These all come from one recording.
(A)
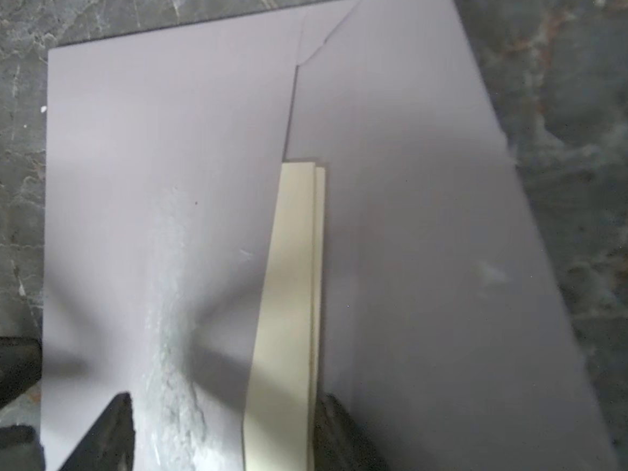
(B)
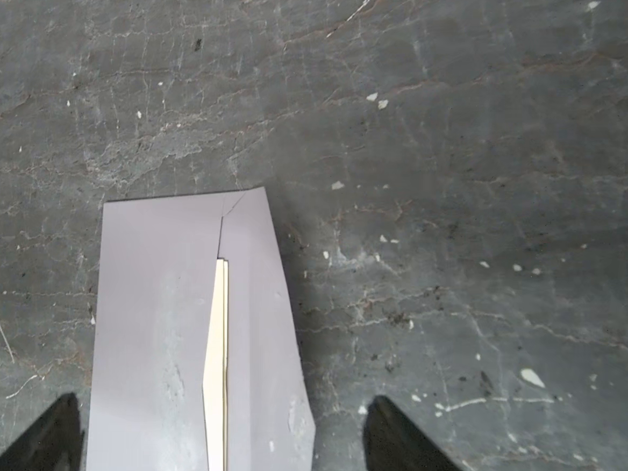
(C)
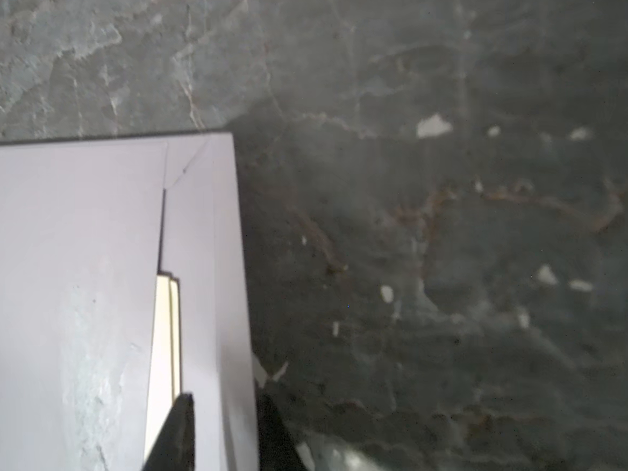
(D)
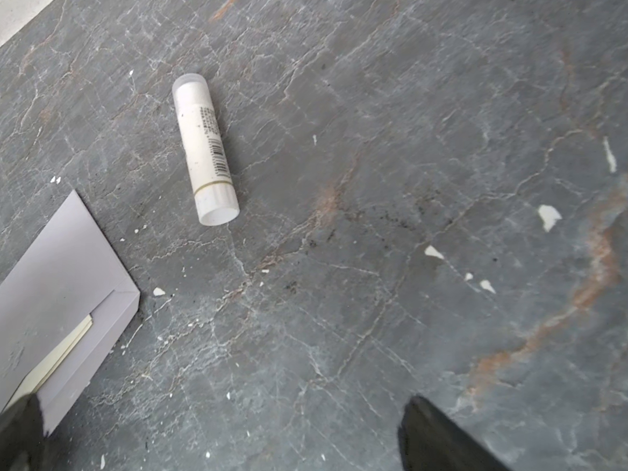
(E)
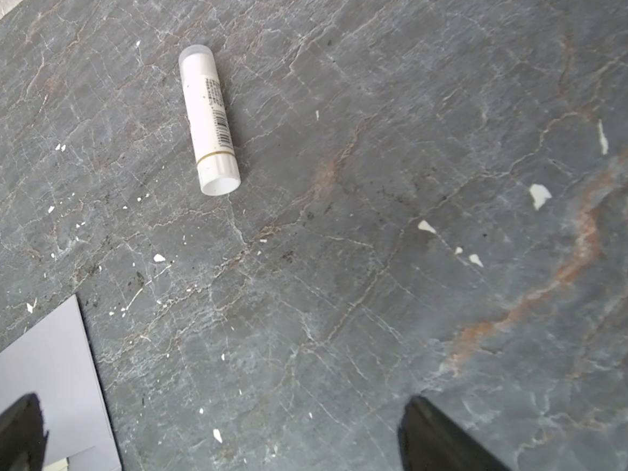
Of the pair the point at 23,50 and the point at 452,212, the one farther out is the point at 23,50.
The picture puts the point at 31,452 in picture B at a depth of 6.4 cm.
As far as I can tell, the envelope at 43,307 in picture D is 24.0 cm from the camera.
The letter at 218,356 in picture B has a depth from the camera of 21.7 cm.
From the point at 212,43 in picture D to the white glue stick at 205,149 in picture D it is 9.8 cm.
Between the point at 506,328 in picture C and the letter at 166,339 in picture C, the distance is 9.0 cm.
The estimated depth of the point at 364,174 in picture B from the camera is 22.0 cm.
